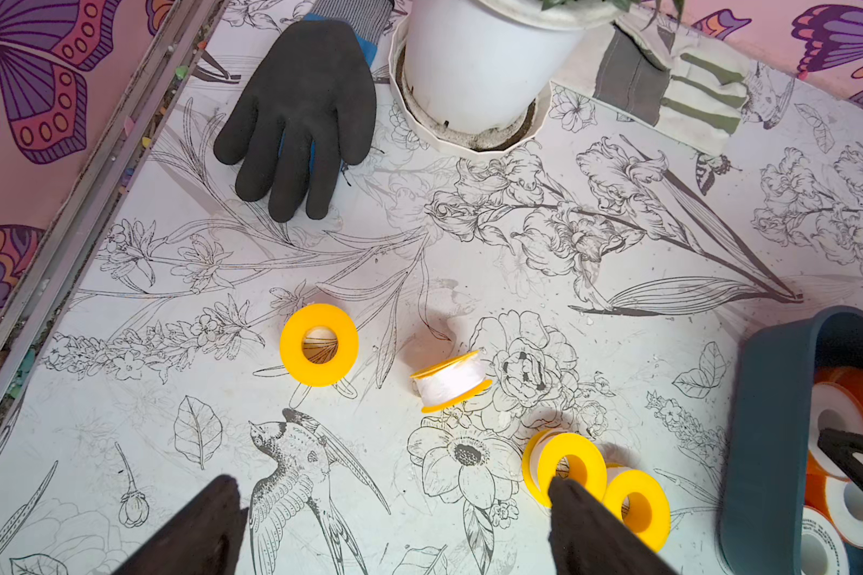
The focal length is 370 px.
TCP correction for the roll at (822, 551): Right 346 millimetres and down 224 millimetres
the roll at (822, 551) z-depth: 298 millimetres
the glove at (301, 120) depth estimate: 311 millimetres
